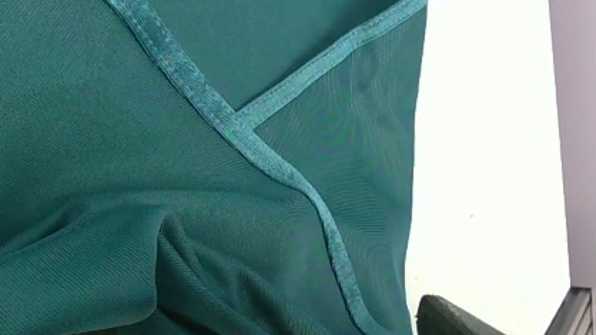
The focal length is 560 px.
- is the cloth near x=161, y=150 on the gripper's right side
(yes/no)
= No.
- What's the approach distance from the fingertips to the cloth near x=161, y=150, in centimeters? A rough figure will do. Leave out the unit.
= 5
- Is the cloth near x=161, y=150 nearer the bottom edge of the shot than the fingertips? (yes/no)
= No.
